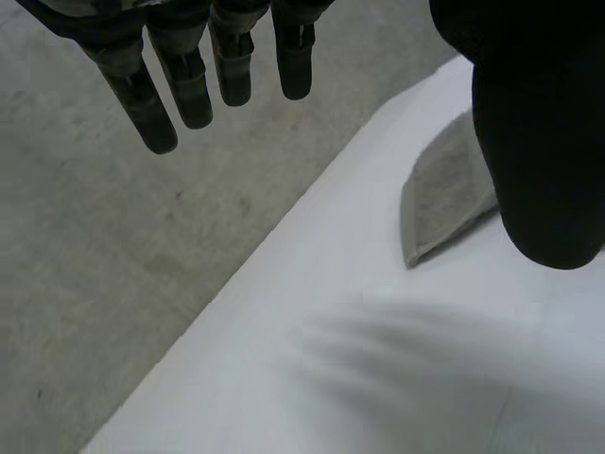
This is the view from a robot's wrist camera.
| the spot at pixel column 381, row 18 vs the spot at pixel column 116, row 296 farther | The spot at pixel column 381, row 18. |
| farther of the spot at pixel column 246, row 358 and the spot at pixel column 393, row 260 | The spot at pixel column 246, row 358. |
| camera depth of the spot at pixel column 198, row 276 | 64.2 centimetres. |
